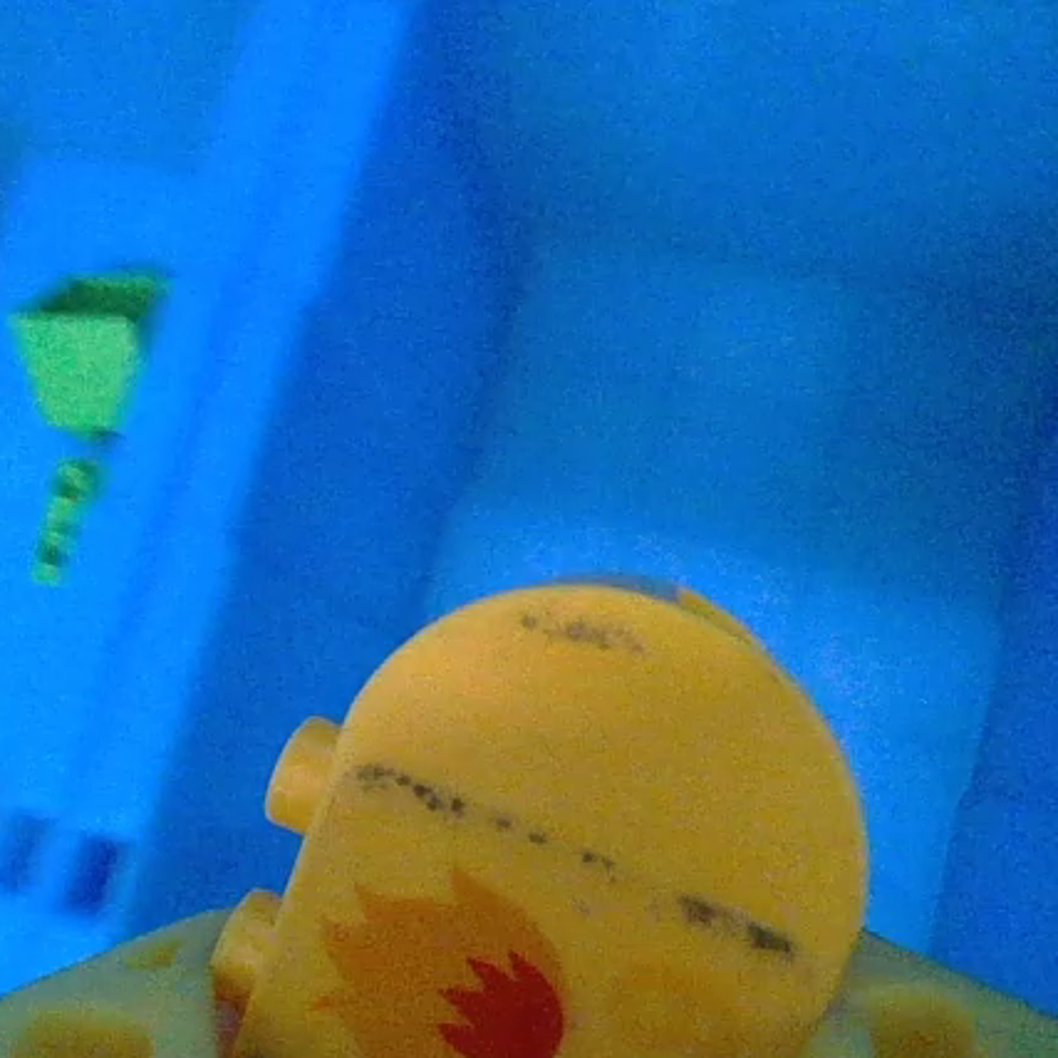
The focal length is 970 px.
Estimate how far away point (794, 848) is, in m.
0.066
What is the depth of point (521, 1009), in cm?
6.7
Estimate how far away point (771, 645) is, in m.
0.221
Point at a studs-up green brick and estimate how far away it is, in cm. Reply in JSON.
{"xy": [85, 335], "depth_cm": 22.5}
